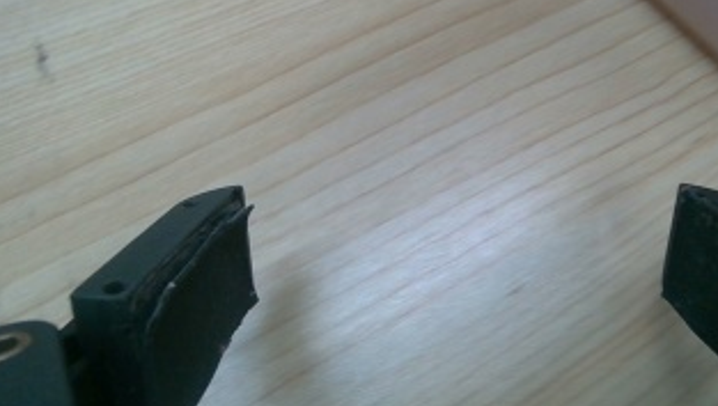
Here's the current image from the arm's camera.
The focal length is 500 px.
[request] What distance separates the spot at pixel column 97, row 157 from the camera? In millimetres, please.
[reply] 138mm
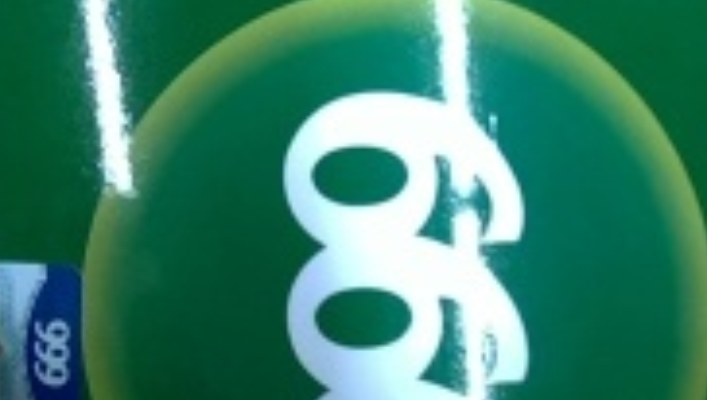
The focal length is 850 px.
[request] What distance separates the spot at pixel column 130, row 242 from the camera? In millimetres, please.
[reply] 75mm
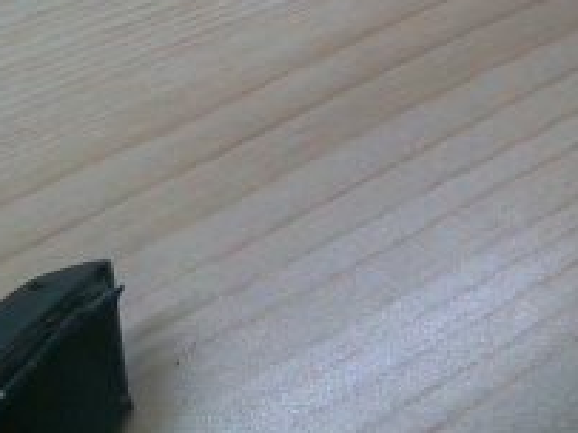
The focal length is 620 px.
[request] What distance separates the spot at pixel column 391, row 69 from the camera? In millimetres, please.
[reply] 132mm
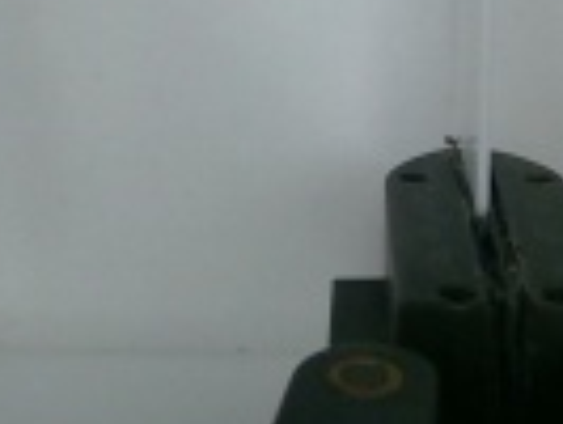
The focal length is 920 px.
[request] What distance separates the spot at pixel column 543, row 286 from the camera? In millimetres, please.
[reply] 83mm
